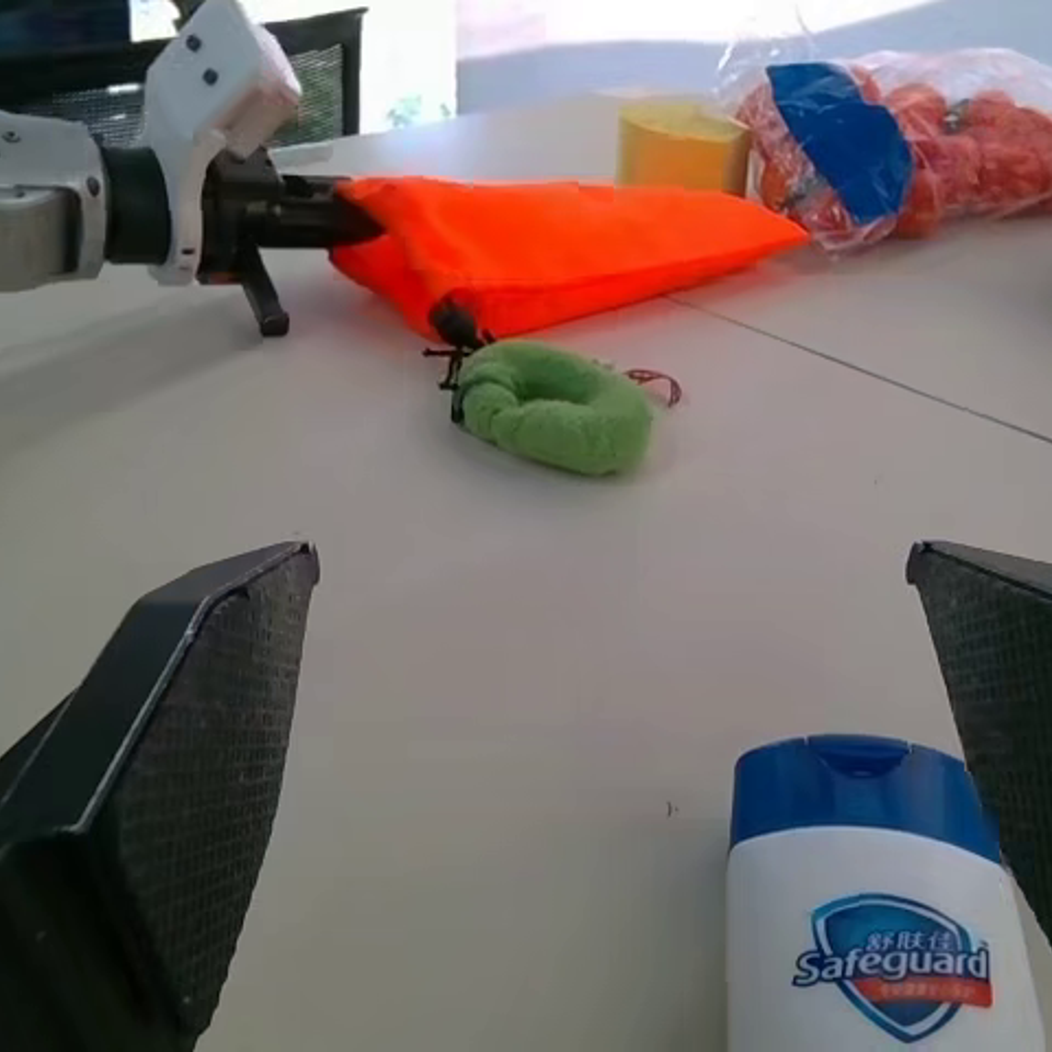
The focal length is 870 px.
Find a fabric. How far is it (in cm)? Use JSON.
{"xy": [531, 257], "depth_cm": 36.9}
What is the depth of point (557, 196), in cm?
40.1
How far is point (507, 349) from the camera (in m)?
0.296
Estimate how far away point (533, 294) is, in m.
0.361
